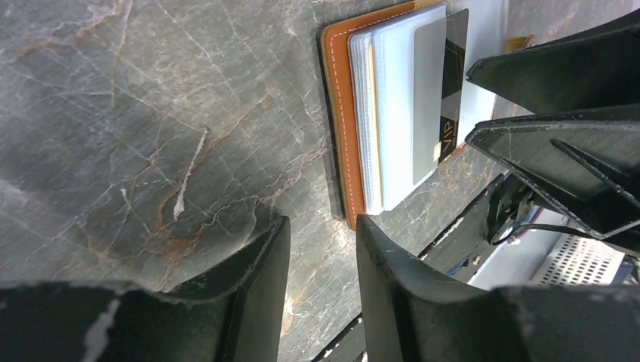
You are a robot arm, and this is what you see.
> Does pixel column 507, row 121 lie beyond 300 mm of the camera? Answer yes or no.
no
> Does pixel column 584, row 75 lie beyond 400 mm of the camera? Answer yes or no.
no
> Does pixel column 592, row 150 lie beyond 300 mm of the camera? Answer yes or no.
no
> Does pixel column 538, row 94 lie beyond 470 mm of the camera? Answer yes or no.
no
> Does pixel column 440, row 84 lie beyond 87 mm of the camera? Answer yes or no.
yes
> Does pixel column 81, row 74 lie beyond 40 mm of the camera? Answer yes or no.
yes
